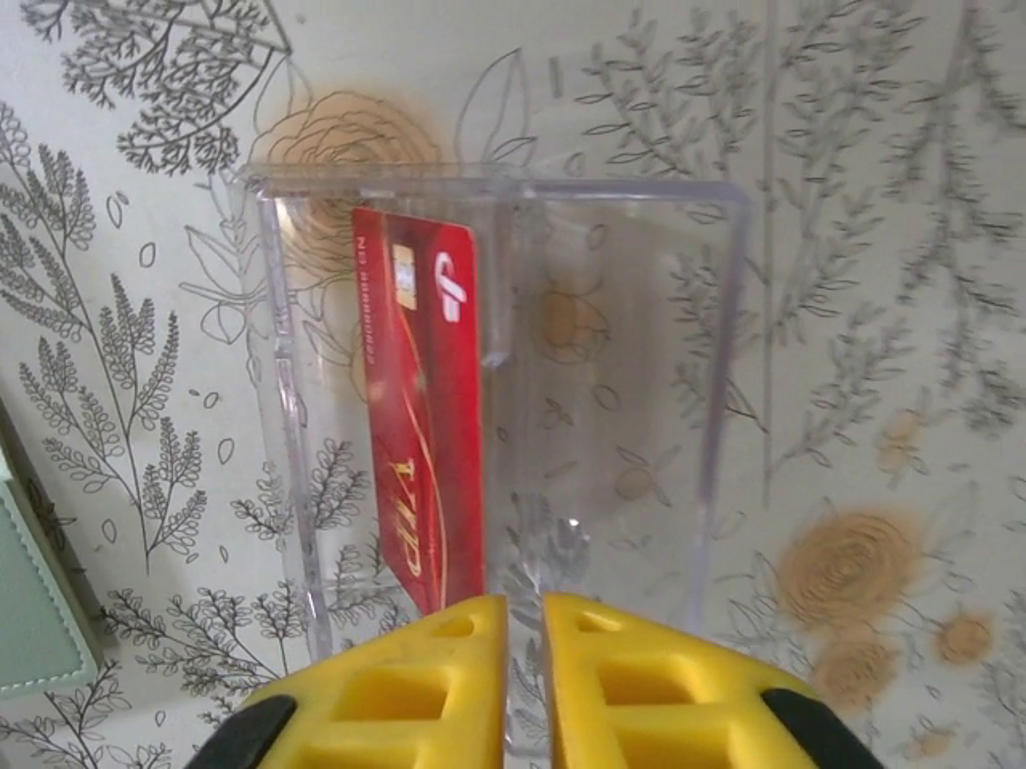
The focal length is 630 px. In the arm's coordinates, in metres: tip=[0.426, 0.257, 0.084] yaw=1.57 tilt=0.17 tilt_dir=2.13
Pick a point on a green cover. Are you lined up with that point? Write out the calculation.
Green cover: at (48, 648)
Spot straight below the gripper: (480, 436)
Error right in the picture: about -0.110 m
Error up in the picture: about -0.046 m
Picture right, in the arm's axes = (cos(yaw), sin(yaw)) = (cos(1.57), sin(1.57)) = (0.001, 1.000)
Picture up, in the arm's axes = (-sin(yaw), cos(yaw)) = (-1.000, 0.001)
Move = error right * picture right + error up * picture up = -0.110 * (0.001, 1.000) + (-0.046) * (-1.000, 0.001) = (0.046, -0.110) m
Goal = tip + move = (0.426, 0.257) + (0.046, -0.110) = (0.472, 0.147) m
Length of the move = sqrt(0.046^2 + (-0.110)^2) = 0.119 m
Lined up (within 0.02 m)? 0.119 >= 0.02, so no
